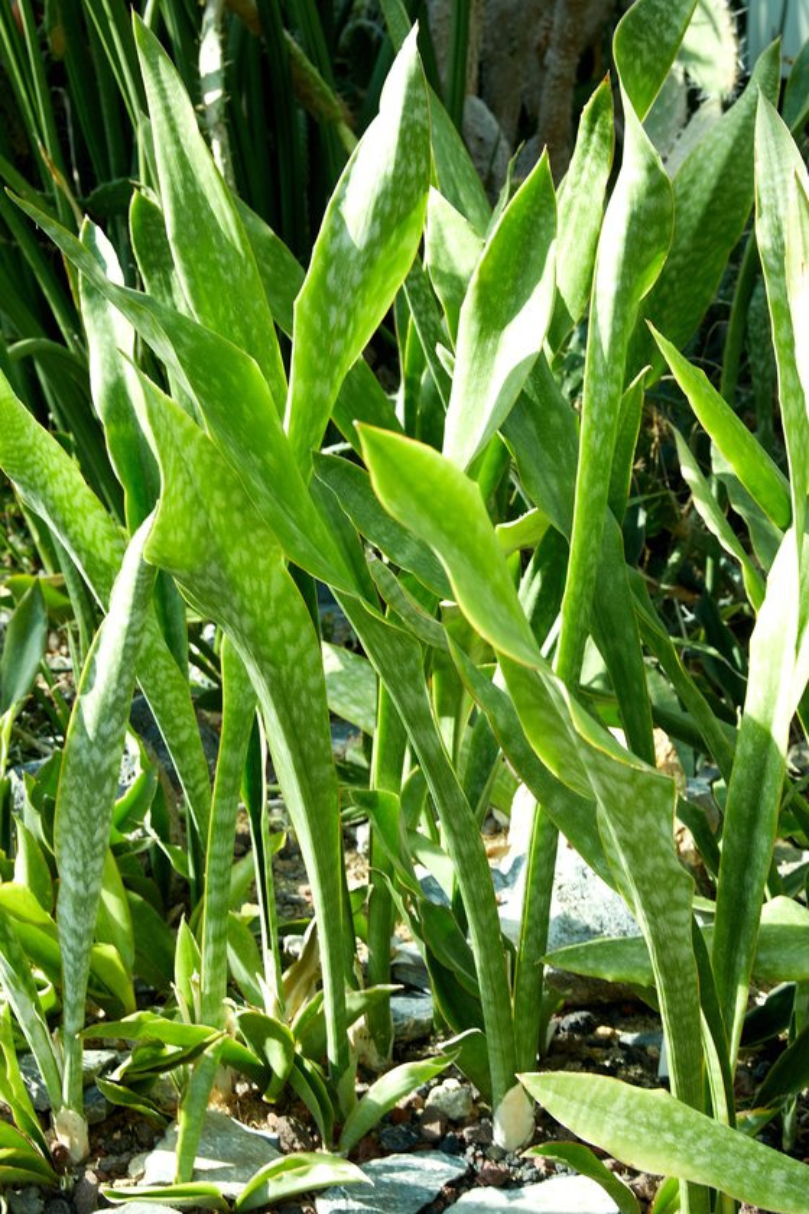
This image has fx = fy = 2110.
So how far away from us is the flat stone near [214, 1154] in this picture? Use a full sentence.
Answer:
In camera coordinates, the flat stone near [214, 1154] has a depth of 1.83 m.
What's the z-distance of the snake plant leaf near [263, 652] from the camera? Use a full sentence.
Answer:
The snake plant leaf near [263, 652] has a depth from the camera of 1.57 m.
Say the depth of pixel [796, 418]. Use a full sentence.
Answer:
Seen from the camera, pixel [796, 418] lies at a depth of 1.55 m.
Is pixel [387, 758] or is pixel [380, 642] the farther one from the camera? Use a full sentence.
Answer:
Between pixel [380, 642] and pixel [387, 758], the one that lies farther from the camera is pixel [387, 758].
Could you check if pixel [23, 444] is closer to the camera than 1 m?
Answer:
no
